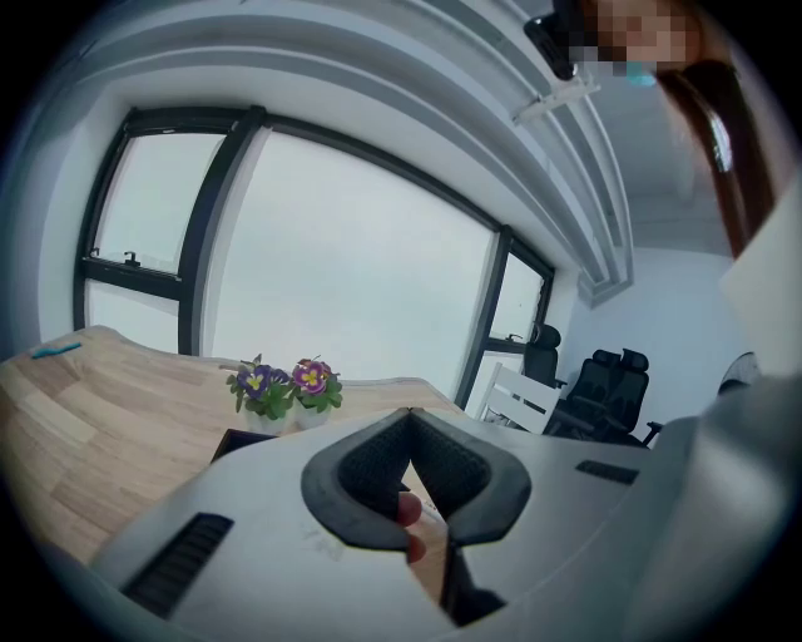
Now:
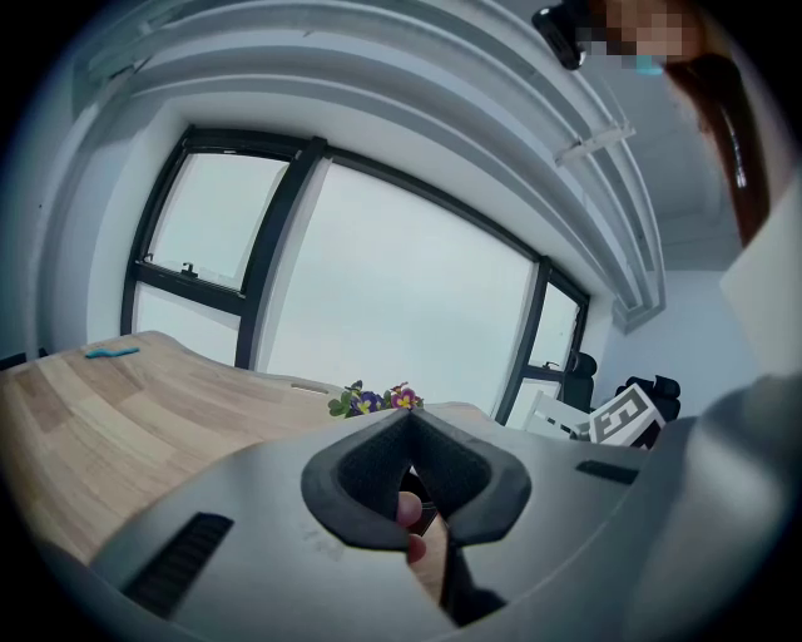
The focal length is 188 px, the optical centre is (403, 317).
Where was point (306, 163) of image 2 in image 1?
[241, 134]
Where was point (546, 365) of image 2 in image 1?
[510, 338]
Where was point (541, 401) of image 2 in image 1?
[502, 374]
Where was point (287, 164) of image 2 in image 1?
[223, 137]
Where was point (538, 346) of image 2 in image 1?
[498, 318]
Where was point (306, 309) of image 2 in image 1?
[245, 287]
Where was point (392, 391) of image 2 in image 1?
[300, 365]
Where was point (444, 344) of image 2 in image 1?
[396, 318]
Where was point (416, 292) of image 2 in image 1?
[363, 264]
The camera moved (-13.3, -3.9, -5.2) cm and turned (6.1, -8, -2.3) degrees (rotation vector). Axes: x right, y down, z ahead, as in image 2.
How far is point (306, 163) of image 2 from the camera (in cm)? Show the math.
Match in image 1: (241, 134)
Lens distortion: too large to triangulate
Estimated depth ≈ 68.7 cm
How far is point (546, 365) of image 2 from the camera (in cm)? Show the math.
Match in image 1: (510, 338)
Lens distortion: too large to triangulate
Estimated depth ≈ 140.4 cm
